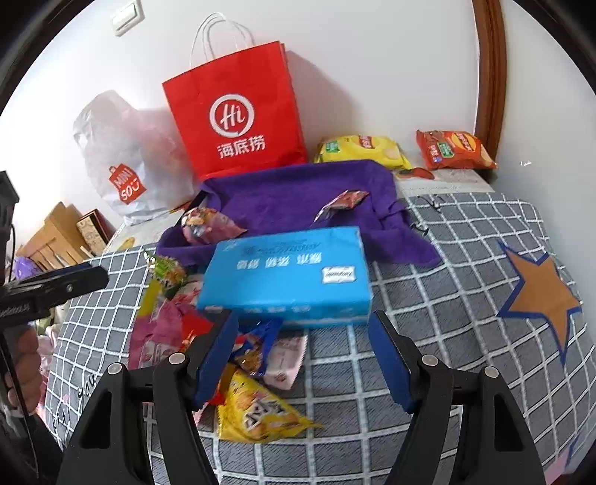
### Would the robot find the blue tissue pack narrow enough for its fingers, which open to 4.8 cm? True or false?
false

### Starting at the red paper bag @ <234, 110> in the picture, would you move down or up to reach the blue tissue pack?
down

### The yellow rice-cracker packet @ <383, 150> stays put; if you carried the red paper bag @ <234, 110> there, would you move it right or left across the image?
right

